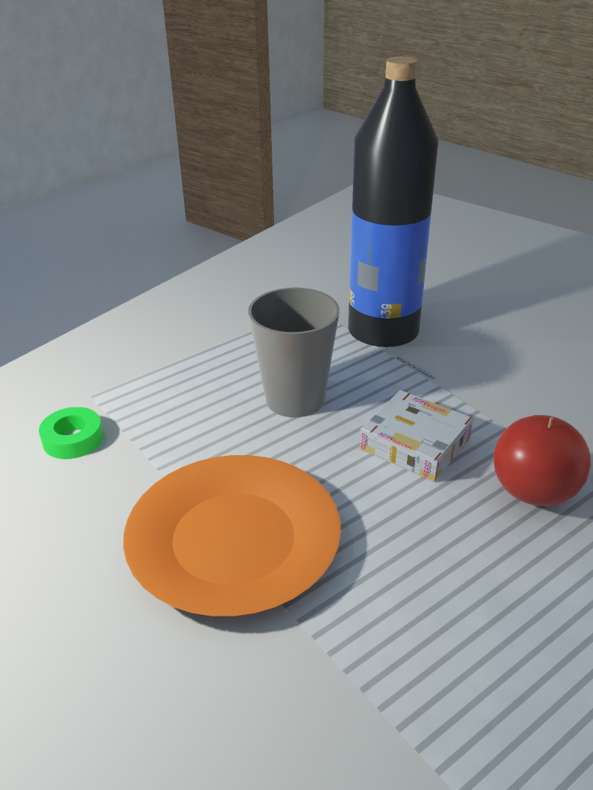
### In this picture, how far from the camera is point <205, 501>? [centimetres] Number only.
68.7

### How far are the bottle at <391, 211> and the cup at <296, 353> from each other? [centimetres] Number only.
19.6

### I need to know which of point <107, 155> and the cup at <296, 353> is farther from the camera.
point <107, 155>

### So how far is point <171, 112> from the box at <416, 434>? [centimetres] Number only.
332.7

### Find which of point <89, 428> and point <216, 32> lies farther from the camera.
point <216, 32>

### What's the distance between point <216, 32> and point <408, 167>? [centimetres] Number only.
208.0

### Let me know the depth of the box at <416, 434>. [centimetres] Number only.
72.3

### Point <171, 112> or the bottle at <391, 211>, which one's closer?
bottle at <391, 211>

